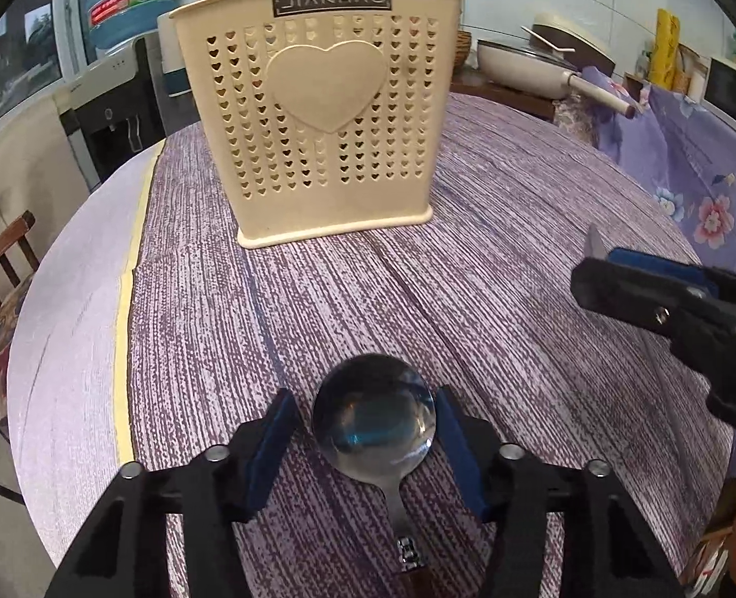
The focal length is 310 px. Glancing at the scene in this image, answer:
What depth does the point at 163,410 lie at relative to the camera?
0.385 feet

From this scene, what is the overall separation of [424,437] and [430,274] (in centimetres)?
9.5

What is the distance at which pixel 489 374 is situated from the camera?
0.13 m

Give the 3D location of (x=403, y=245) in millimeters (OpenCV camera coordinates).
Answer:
(22, -33, 187)

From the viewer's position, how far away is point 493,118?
0.39m

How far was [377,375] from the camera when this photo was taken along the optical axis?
0.11 meters

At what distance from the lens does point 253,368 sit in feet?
0.44

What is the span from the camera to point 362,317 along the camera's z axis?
0.15 metres

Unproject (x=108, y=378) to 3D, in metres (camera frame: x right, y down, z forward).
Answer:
(-0.145, 0.042, 0.125)

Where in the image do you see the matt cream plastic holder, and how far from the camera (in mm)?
(319, 119), 135 mm

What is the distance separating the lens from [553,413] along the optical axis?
116 mm

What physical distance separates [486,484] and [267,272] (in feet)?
0.51

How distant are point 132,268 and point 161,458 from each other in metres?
0.15

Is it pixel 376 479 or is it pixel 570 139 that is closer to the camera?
pixel 376 479

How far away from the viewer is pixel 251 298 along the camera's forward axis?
162 millimetres

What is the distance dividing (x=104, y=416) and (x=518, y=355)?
21.5 centimetres

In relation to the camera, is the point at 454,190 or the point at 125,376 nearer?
the point at 125,376
